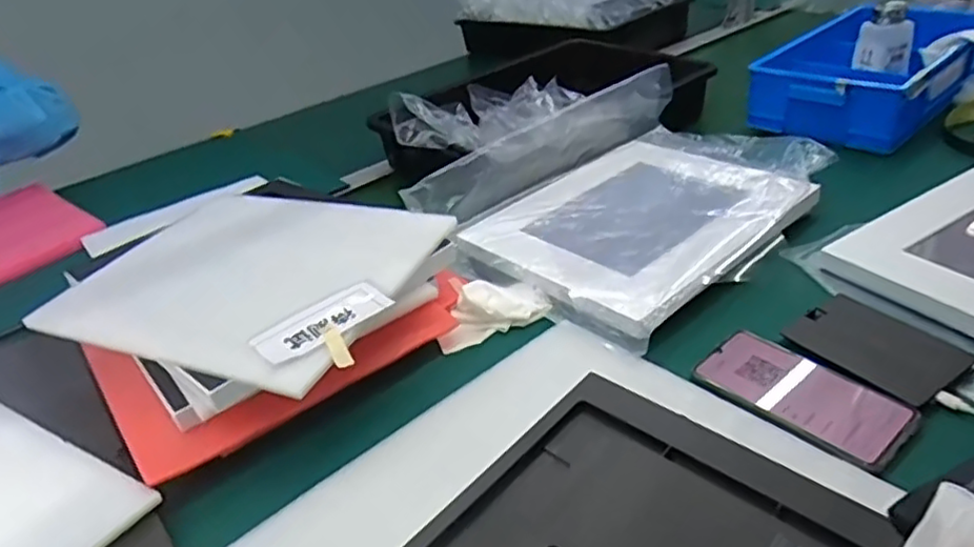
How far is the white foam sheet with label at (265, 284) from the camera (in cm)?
62.5
